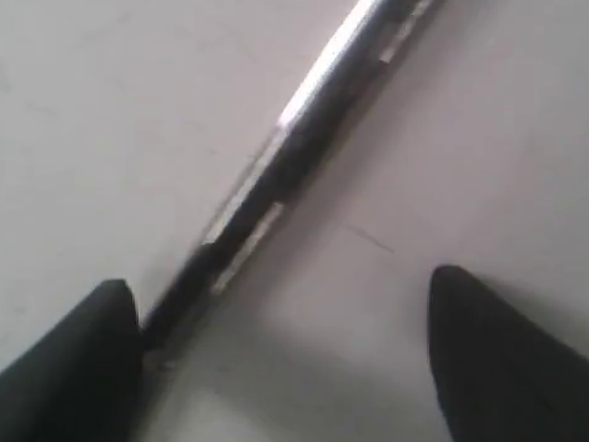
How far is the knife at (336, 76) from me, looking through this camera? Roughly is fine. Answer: 4 inches
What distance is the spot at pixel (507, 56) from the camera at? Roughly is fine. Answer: 4 inches
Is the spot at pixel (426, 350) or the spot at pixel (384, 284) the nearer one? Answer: the spot at pixel (426, 350)
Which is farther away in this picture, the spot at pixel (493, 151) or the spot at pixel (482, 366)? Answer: the spot at pixel (493, 151)
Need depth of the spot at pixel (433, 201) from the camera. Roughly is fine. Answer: 5 inches
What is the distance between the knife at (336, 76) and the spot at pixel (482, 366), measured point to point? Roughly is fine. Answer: 2 inches
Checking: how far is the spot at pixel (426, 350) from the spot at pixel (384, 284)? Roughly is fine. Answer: 1 inch
